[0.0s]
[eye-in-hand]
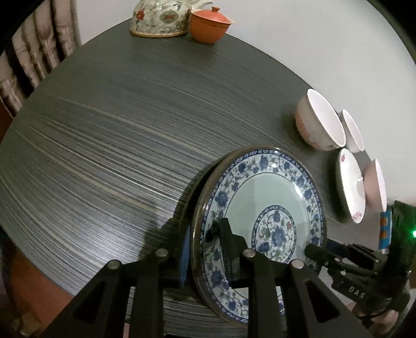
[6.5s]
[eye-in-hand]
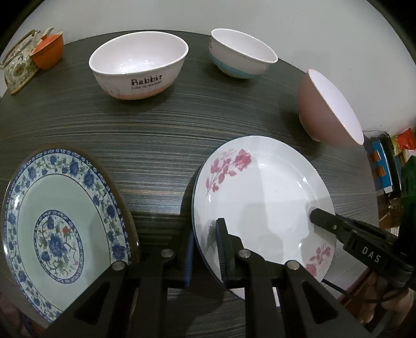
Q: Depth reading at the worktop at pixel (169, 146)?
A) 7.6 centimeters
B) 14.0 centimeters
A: B)
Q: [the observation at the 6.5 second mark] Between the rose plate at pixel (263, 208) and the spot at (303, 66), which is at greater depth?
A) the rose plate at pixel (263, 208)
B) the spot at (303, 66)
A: B)
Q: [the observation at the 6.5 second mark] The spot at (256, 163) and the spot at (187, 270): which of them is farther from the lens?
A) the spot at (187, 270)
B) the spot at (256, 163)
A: B)
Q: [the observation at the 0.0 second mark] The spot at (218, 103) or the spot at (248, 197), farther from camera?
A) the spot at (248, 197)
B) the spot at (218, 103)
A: B)
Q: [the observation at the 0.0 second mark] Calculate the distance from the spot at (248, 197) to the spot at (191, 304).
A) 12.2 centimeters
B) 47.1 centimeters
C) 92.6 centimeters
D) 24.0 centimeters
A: A)
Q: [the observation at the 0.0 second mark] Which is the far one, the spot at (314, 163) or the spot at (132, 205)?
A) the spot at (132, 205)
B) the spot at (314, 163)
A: B)
